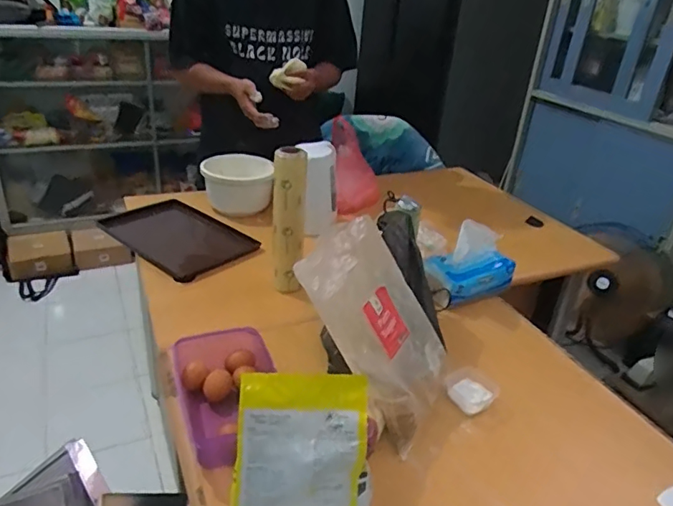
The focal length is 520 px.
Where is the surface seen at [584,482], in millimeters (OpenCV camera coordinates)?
(376, 348, 795)

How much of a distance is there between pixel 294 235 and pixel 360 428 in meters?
0.541

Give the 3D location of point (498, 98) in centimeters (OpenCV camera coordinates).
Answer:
(80.0, -76.1, 259.1)

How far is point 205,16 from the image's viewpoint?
1.465 m

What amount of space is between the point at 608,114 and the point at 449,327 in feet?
5.402

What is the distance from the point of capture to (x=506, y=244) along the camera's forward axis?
4.704 feet

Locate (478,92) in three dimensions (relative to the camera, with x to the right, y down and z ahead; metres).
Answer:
(0.697, -0.784, 2.575)

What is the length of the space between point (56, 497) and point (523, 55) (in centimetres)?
247.8

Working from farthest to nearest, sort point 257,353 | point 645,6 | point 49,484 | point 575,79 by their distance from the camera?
point 575,79, point 645,6, point 257,353, point 49,484

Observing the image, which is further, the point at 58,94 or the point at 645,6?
the point at 58,94

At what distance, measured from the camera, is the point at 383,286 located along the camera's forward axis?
852 millimetres

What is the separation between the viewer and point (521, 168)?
2718mm

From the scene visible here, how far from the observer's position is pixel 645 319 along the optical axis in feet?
6.776

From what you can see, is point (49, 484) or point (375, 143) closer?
point (49, 484)

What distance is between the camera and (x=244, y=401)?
62.5cm

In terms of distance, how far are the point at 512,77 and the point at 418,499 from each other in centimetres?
226.7

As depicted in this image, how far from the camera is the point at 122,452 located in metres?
1.631

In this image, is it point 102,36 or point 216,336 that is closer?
point 216,336

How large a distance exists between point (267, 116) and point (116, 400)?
107.5cm

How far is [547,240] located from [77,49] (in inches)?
90.33

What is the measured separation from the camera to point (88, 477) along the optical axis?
75.5 centimetres

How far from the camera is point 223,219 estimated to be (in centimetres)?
153.1

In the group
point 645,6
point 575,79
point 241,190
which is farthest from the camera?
point 575,79
